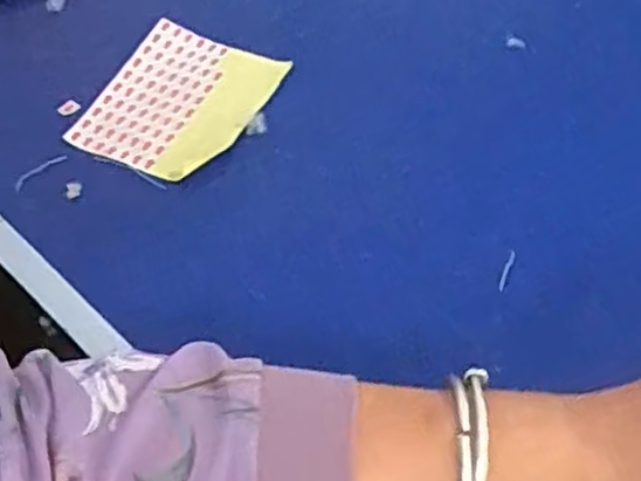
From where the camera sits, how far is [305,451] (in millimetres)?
305

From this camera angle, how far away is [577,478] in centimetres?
28.8

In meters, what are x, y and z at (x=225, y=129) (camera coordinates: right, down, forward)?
(-0.060, -0.067, 0.499)

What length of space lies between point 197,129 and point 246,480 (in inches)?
10.31

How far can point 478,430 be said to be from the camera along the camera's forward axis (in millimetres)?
297

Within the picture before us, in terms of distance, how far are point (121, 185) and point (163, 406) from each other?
195mm

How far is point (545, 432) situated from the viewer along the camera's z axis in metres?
0.293

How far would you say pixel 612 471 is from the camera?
0.932ft

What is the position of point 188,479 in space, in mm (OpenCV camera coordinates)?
(-51, 92, 302)

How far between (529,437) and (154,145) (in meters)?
0.298

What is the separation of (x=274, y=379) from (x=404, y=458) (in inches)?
2.42

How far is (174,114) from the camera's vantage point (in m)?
0.513

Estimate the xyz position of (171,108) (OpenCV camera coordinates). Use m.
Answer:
(-0.096, -0.083, 0.515)

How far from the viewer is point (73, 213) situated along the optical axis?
460 millimetres

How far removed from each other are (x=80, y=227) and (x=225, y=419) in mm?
195

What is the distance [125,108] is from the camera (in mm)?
512

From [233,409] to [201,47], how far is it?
1.021 feet

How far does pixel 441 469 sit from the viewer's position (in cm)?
29.7
